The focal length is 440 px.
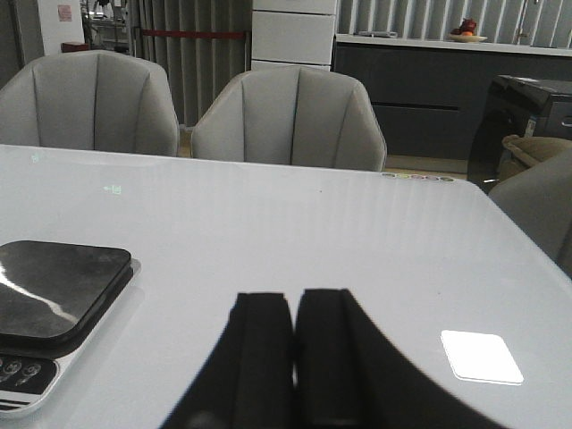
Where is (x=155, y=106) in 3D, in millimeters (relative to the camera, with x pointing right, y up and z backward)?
(-318, 243, -1102)

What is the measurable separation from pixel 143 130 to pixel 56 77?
26.9cm

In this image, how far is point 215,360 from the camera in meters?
0.09

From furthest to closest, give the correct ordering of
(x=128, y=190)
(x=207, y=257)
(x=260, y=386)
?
(x=128, y=190) → (x=207, y=257) → (x=260, y=386)

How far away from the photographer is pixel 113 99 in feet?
3.80

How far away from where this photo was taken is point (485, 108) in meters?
2.12

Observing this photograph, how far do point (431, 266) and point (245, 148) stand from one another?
71.6cm

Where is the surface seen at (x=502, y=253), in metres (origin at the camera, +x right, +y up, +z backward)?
(0.288, -0.065, -0.582)

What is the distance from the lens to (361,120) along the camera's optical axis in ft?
3.48

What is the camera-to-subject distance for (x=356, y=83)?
3.703 feet

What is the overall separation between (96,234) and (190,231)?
0.12 metres

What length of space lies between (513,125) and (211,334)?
5.800 ft

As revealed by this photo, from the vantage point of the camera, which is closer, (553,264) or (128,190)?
(553,264)

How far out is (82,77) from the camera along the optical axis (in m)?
1.17

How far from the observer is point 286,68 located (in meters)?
1.18

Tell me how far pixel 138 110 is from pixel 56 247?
746 millimetres

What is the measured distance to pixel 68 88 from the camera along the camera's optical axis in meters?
1.16

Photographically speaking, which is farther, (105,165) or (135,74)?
(135,74)

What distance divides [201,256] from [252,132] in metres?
0.67

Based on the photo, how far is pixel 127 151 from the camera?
1.16m

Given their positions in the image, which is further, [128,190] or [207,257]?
[128,190]

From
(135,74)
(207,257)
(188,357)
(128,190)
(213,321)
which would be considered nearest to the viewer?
(188,357)

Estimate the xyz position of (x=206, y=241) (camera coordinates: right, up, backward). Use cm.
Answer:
(-9.9, -4.8, -56.7)
